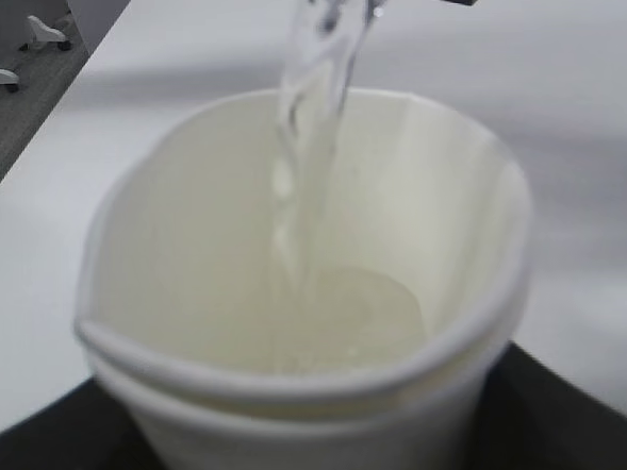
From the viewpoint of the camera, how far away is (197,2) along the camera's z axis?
57.0 cm

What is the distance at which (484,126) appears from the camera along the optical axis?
0.342 metres

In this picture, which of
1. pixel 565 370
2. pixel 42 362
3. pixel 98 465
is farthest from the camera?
pixel 42 362

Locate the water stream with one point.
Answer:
(310, 135)

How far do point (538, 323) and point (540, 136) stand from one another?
14.8cm

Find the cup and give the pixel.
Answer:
(298, 325)

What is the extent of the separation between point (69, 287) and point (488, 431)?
249 mm

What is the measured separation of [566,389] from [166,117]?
367mm

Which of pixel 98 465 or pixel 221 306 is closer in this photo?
pixel 98 465

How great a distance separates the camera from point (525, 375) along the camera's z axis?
3.25 inches

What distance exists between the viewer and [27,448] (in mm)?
66

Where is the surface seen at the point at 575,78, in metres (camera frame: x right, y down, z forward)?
(0.190, -0.114, 0.375)

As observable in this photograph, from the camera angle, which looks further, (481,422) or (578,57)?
(578,57)

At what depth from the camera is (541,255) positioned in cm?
25.7

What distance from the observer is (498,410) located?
75 mm

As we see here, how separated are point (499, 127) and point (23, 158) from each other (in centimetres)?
32.8

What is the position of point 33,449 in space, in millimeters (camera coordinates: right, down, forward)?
(-34, 26, 65)

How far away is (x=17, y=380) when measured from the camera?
0.239 metres

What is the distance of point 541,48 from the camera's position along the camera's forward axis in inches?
16.28
